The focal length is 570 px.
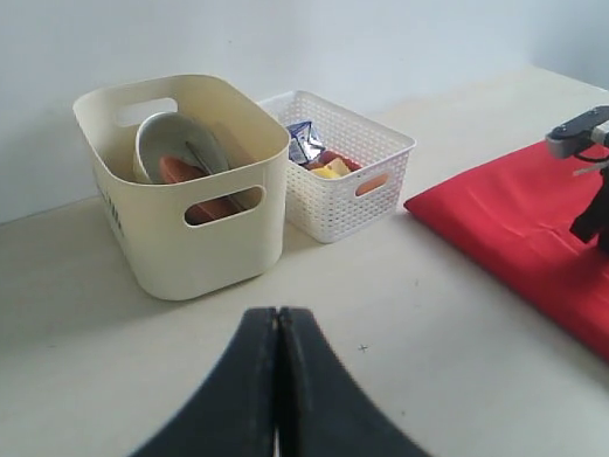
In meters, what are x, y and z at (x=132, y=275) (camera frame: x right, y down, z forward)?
(-0.177, 0.048, 0.590)

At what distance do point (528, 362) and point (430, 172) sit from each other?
31.8 cm

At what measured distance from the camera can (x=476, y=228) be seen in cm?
62.5

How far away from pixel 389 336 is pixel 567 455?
158mm

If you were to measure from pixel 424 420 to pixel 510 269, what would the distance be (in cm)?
19.8

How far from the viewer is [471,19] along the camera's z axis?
915 mm

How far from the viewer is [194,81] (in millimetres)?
670

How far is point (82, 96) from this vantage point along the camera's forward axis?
60.8 cm

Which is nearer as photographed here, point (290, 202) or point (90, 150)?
point (90, 150)

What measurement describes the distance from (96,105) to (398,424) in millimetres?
448

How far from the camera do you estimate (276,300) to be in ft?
1.84

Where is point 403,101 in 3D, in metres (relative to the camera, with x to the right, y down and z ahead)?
(0.161, -0.207, 0.931)

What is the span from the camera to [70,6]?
576mm

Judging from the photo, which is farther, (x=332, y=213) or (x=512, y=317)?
(x=332, y=213)

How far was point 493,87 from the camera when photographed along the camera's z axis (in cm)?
98.7

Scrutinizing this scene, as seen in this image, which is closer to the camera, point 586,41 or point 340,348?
point 340,348

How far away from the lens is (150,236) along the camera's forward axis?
0.50 m
